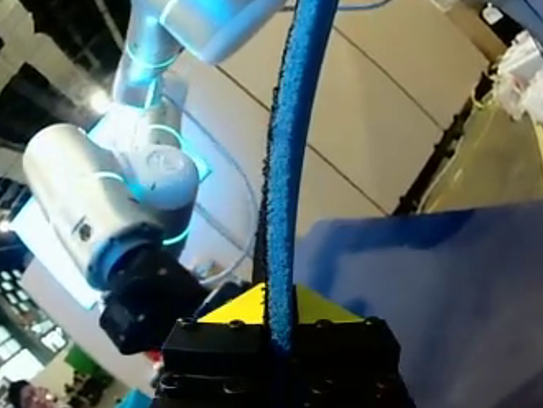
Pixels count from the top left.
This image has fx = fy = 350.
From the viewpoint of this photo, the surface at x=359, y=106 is 227.7 centimeters away.
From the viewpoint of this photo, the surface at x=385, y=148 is 232.2 centimeters away.
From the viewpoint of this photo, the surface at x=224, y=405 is 6.9 centimeters away.
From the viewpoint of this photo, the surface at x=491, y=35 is 206.7 centimeters away.
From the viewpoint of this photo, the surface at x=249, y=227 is 213.8 centimeters away.
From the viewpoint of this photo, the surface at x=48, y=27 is 361.4 centimeters away.
